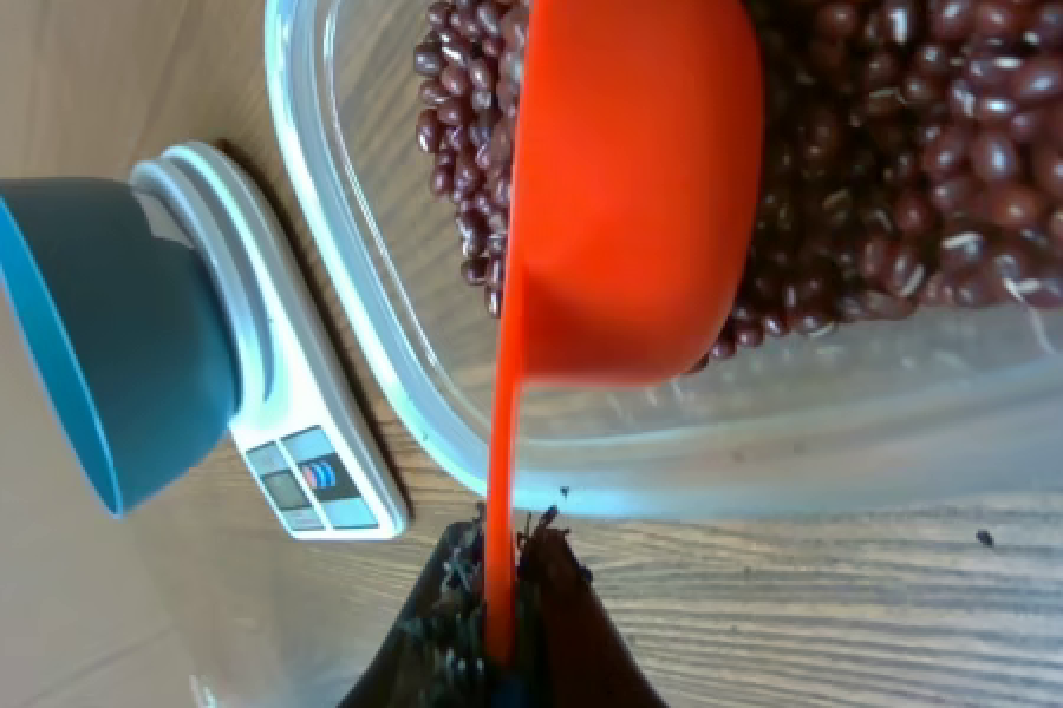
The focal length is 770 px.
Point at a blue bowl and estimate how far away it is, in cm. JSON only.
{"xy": [107, 279], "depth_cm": 30.5}
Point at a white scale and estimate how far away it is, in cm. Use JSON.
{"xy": [301, 433], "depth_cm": 37.1}
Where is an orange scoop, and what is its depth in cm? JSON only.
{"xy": [641, 107], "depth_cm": 9.3}
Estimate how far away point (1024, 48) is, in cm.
9.1
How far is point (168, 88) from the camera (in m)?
0.433
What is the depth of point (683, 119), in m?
0.094
